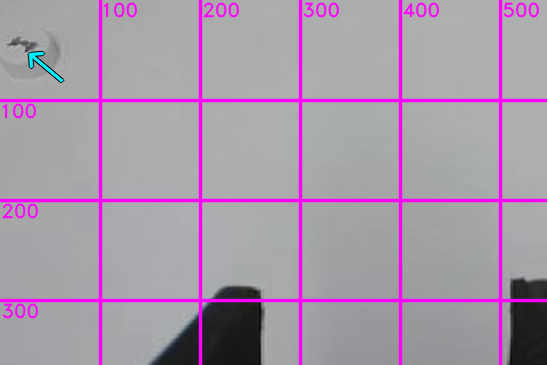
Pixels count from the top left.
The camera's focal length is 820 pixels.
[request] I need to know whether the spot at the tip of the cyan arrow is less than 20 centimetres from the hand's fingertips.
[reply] No.
